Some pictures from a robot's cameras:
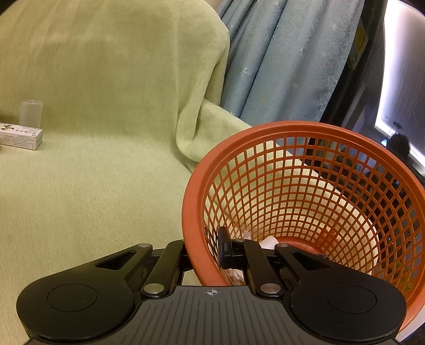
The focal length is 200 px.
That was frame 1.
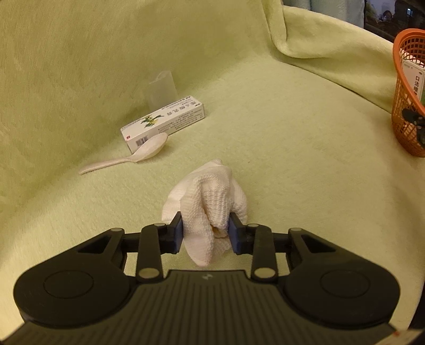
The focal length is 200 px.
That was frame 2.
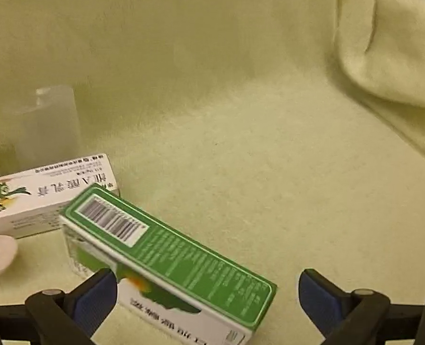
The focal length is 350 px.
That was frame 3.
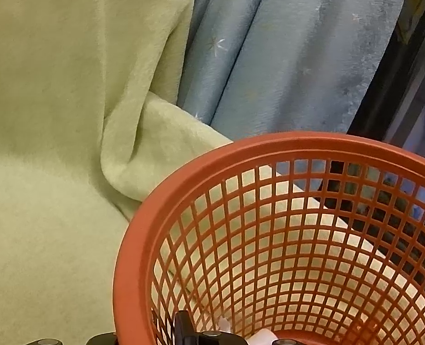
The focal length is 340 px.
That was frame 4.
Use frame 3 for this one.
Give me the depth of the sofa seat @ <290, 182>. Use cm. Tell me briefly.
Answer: 28.2cm from the camera.
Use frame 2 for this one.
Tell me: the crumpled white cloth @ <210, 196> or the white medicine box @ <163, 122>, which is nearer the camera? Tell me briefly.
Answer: Should be the crumpled white cloth.
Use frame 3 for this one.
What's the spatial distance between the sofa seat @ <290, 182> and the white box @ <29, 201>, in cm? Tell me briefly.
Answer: Close to 19.6cm.
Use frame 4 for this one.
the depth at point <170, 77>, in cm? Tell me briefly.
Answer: About 43.3cm from the camera.
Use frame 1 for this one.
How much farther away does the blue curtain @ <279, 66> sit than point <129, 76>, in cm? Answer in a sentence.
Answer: The blue curtain @ <279, 66> is 10.9cm farther back.
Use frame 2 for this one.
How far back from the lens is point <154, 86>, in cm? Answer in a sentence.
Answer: I'd say 26.1cm.
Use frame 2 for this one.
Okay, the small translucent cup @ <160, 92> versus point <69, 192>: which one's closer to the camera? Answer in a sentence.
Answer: Point <69, 192> is closest.
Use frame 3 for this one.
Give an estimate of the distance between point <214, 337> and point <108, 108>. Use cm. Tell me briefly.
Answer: About 18.4cm, straight-line.
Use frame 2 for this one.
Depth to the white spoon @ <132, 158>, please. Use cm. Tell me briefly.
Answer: Depth: 24.4cm.
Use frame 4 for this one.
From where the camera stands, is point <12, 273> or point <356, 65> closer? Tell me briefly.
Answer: Point <12, 273>, I think.
